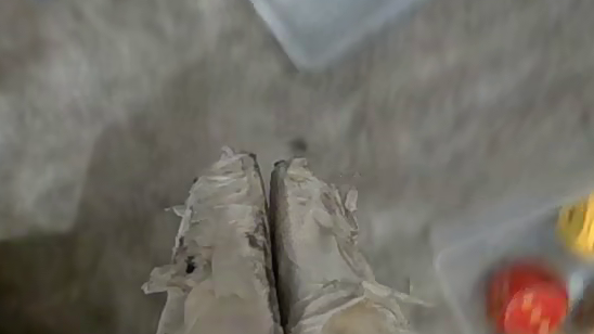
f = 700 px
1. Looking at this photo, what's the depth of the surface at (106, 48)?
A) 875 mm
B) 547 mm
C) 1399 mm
B
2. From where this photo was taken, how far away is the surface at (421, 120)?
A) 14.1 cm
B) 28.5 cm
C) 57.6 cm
C
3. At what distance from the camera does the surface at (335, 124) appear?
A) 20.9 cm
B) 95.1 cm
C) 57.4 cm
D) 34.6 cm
C
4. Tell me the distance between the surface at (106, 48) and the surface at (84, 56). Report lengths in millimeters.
20 mm
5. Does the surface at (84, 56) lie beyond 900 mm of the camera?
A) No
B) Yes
A
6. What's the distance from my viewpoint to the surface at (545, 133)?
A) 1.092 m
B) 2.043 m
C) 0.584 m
C
